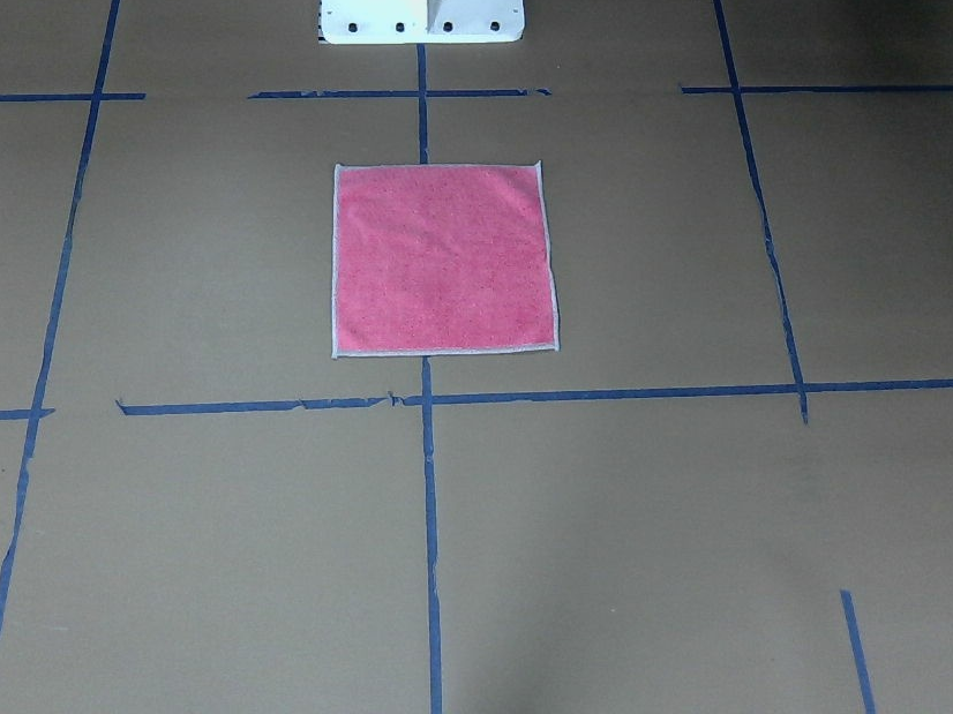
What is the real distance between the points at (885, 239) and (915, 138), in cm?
16.7
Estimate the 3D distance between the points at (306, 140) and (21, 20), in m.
0.412
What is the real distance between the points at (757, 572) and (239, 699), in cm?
50.0
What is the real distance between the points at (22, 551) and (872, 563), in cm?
82.1
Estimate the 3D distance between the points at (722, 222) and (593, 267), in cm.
17.0
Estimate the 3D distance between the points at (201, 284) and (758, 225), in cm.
64.3
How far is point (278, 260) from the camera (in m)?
0.892
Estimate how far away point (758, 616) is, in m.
0.760
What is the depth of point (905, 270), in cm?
92.5
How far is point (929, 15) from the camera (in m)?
1.084
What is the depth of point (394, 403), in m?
0.831
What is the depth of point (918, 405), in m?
0.853
